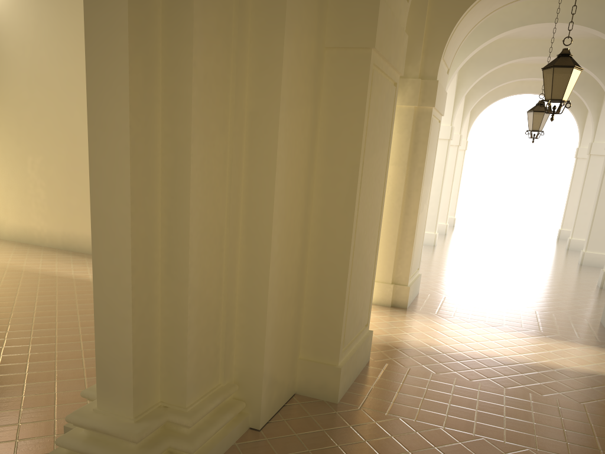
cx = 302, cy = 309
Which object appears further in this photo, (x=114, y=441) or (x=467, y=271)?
(x=467, y=271)

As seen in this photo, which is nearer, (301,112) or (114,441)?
(114,441)

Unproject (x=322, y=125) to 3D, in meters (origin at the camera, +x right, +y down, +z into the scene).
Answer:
(0.19, -1.81, 5.09)

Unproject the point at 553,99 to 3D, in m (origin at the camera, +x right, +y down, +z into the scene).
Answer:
(3.28, -2.74, 6.76)

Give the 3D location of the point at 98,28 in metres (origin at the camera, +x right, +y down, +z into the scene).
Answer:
(-1.32, -1.82, 3.35)

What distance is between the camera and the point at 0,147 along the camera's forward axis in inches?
489

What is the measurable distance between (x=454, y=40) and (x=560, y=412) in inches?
258

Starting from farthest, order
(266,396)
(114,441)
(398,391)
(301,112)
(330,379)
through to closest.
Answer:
(398,391) > (330,379) > (266,396) > (301,112) > (114,441)

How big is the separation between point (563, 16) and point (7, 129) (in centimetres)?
1338

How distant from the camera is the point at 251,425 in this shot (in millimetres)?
5013

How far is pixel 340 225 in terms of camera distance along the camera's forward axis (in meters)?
5.26

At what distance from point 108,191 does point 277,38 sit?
180 cm

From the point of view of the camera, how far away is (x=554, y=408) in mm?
6034

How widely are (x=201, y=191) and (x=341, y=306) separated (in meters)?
2.11

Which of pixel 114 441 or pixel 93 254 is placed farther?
pixel 114 441

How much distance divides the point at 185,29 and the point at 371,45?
76.5 inches

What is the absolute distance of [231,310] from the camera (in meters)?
4.66

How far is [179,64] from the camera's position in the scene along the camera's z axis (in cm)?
359

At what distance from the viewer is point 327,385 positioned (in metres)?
5.68

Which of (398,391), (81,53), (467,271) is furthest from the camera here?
(467,271)

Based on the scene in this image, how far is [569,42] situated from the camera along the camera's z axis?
15455 mm

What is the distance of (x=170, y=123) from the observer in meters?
3.72

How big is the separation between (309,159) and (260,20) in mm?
1305
